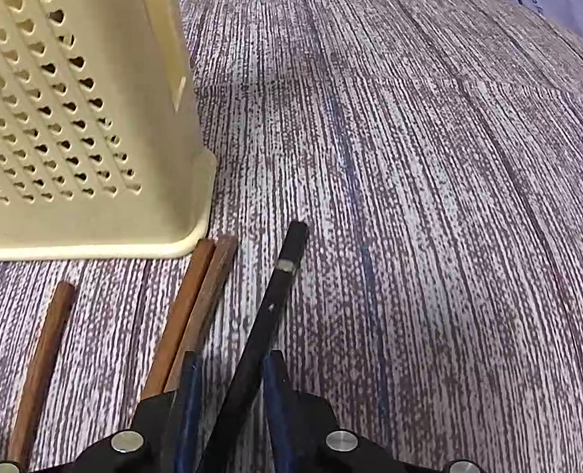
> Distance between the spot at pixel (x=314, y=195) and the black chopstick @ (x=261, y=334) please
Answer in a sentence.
The distance is about 0.067 meters.
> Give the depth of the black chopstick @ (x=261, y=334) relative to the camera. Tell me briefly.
Estimated at 0.133 meters.
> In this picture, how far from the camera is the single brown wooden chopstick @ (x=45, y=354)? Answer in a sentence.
The camera is 0.127 meters from the single brown wooden chopstick @ (x=45, y=354).
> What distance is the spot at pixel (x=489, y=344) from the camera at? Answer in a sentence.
That's 0.130 meters.
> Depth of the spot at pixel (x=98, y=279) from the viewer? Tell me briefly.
Close to 0.150 meters.
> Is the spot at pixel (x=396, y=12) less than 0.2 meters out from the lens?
no
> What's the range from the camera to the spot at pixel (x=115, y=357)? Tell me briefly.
About 0.130 meters.
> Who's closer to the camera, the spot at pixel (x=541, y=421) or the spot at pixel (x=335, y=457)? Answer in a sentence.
Pretty sure it's the spot at pixel (x=335, y=457).
